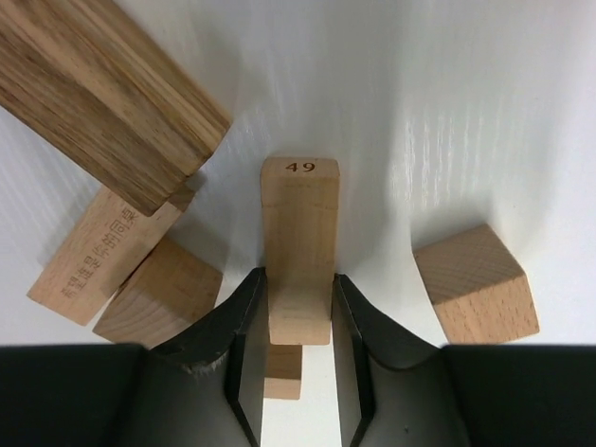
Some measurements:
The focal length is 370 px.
camera depth of the spot at pixel [176, 319] (centimetres): 13
deeper of the spot at pixel [418, 395] and the spot at pixel [507, 221]: spot at pixel [507, 221]
camera depth of the spot at pixel [279, 174] (centimetres): 11
the spot at pixel [11, 207] ↔ the spot at pixel [279, 174] distance (centimetres): 10
the spot at pixel [225, 139] ↔ the spot at pixel [507, 221] distance (centimetres): 10
the spot at pixel [135, 374] observed depth (centimetres): 4
the spot at pixel [11, 207] distance from viewpoint (centimetres): 14
